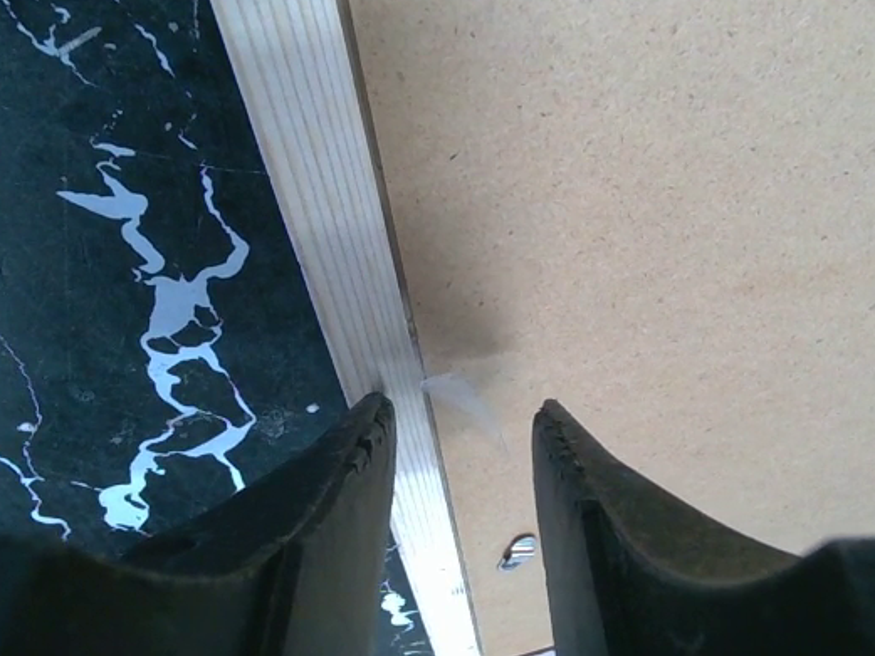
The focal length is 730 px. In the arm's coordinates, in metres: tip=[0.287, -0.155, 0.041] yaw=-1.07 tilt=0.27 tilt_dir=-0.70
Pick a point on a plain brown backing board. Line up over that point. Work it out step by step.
Plain brown backing board: pixel (790, 141)
Going straight down, the gripper lands at: (446, 360)
Error right in the image ≈ 0.067 m
Error up in the image ≈ 0.045 m
Image right, in the arm's axes = (cos(yaw), sin(yaw)) = (cos(-1.07), sin(-1.07)) = (0.480, -0.877)
Image up, in the arm's axes = (-sin(yaw), cos(yaw)) = (0.877, 0.480)
Move = error right · image right + error up · image up = 0.067 · (0.480, -0.877) + 0.045 · (0.877, 0.480) = (0.072, -0.037) m
Goal = tip + move = (0.287, -0.155) + (0.072, -0.037) = (0.359, -0.192) m
Distance to move = √(0.072² + (-0.037)²) = 0.081 m
Lined up to begin with (within 0.02 m)? 0.081 ≥ 0.02, so no
